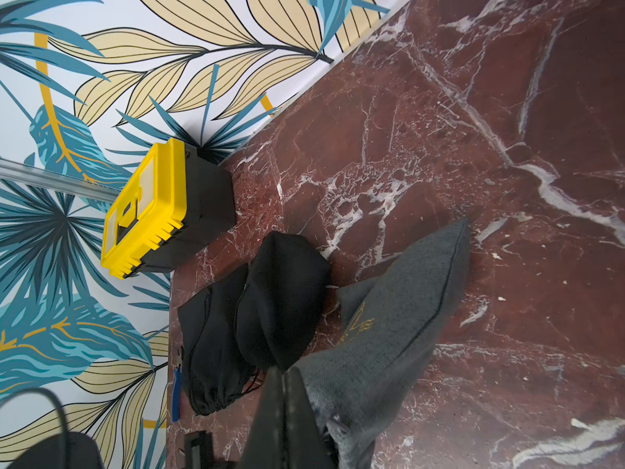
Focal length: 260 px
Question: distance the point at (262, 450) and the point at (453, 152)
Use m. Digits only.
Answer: 0.361

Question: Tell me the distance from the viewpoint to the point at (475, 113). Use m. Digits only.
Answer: 0.334

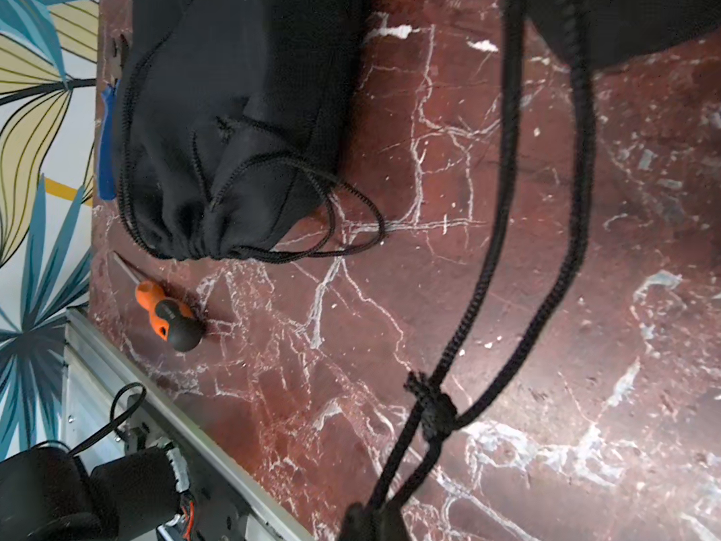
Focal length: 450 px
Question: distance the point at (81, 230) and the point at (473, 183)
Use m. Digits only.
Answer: 0.571

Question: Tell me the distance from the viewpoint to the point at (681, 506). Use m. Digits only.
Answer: 0.171

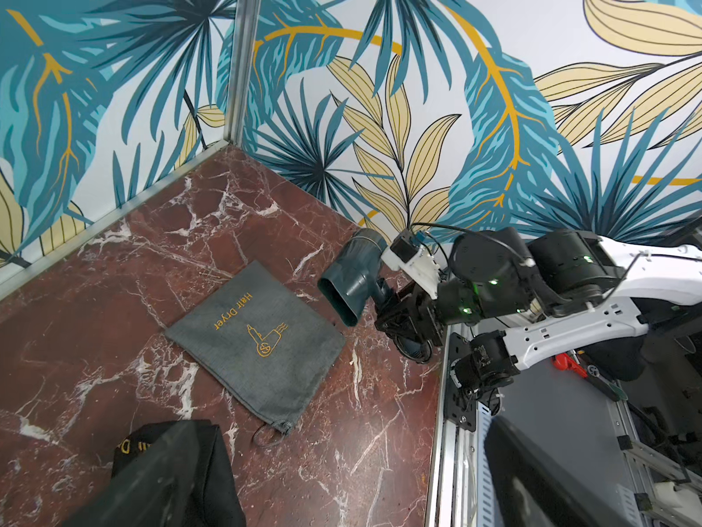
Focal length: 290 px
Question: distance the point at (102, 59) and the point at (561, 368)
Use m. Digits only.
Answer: 1.148

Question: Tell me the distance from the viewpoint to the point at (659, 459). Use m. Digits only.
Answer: 0.756

